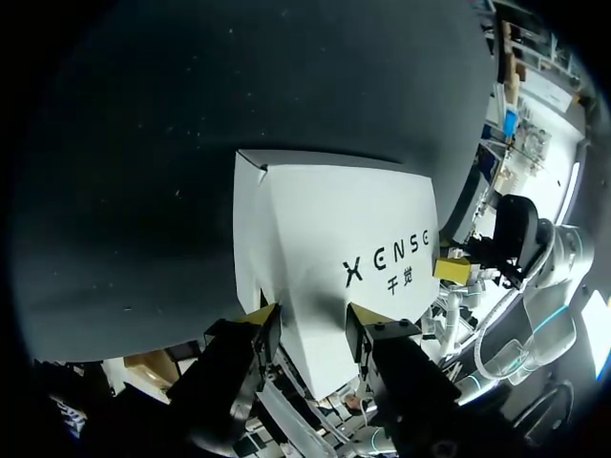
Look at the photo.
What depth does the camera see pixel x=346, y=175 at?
11.9 centimeters
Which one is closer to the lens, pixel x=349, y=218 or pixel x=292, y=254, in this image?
pixel x=292, y=254
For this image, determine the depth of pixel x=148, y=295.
11.8 centimeters
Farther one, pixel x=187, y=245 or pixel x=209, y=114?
pixel x=187, y=245
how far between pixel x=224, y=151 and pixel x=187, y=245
7.1 centimeters
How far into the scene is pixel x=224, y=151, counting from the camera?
10.7 centimeters
